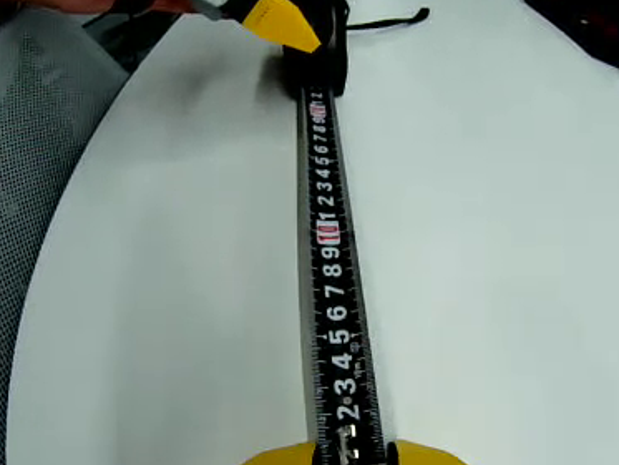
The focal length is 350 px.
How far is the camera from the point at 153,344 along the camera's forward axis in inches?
5.96

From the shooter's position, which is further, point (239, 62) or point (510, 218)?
point (239, 62)

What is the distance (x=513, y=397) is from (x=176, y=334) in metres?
0.156

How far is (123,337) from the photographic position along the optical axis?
0.155m

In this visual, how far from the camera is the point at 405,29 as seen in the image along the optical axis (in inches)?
12.29

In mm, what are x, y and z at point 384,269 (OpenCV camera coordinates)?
(35, 17, 162)

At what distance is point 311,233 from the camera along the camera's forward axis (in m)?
0.164

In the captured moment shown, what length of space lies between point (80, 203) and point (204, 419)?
177 mm

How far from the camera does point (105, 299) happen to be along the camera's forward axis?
0.168 m

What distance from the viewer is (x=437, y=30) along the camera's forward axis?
0.310 meters

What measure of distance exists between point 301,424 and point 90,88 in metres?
0.358

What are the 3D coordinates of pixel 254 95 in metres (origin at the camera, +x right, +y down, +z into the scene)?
(-0.044, -0.105, 0.255)

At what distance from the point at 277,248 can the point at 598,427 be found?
0.184 metres

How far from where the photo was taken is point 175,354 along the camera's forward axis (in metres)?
0.148

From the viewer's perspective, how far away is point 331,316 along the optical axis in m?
0.135

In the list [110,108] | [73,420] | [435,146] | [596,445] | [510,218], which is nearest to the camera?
[596,445]

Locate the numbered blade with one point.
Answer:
(332,281)

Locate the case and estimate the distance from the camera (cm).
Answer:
(322, 63), 22.0 cm
